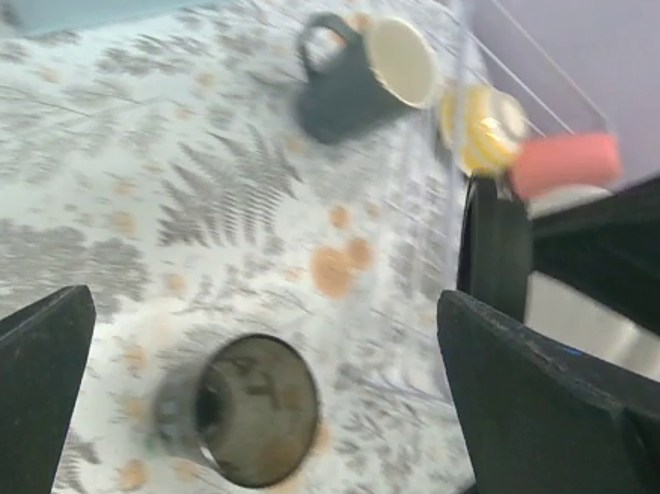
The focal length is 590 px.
[request] Is the grey handled mug located at <363, 77> on the gripper's right or left side? Answer in a sentence.
[reply] Measured against the claw, the grey handled mug located at <363, 77> lies right.
[request] What is the depth value of the grey handled mug located at <363, 77>? Answer in a sentence.
[reply] The grey handled mug located at <363, 77> sits 18.4 inches from the camera.
